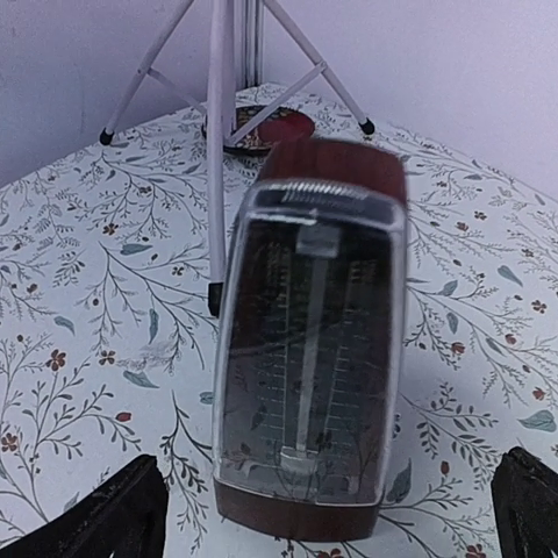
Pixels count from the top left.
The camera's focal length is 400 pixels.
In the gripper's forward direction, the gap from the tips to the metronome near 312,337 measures 2.7cm.
